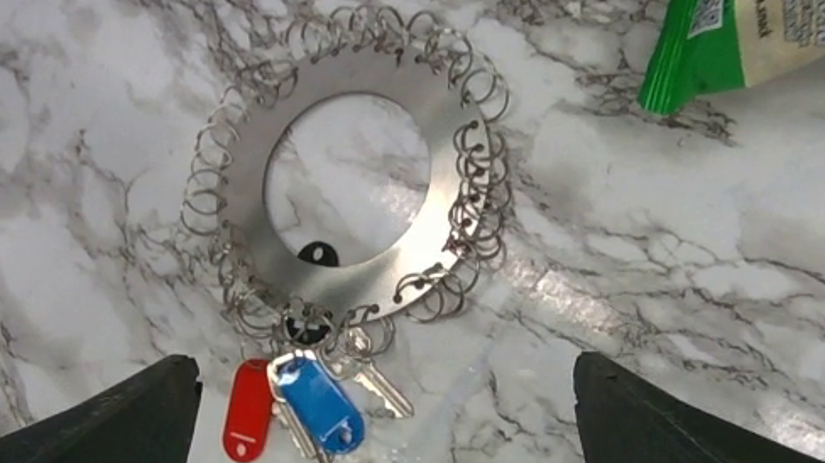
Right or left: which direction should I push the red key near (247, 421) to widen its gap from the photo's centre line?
Left.
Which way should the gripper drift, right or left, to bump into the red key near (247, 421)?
Left.
